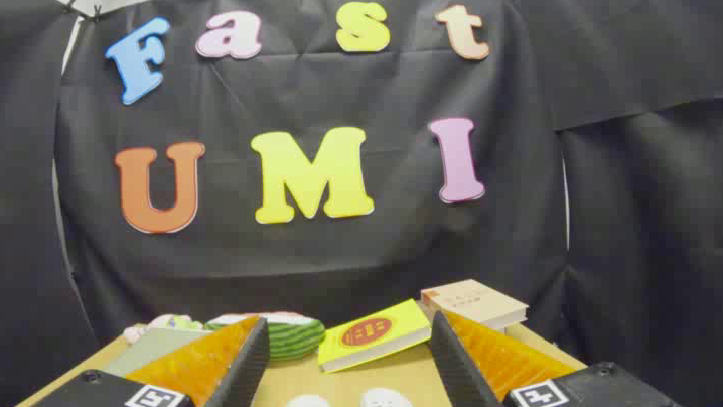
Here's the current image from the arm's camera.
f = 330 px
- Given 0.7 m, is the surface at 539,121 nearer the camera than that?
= No
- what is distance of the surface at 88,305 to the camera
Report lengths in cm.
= 83.5
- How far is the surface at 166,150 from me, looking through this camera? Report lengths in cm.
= 89.3
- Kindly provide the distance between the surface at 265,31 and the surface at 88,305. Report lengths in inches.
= 53.3
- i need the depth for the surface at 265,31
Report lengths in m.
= 0.936
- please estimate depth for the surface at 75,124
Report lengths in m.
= 0.817
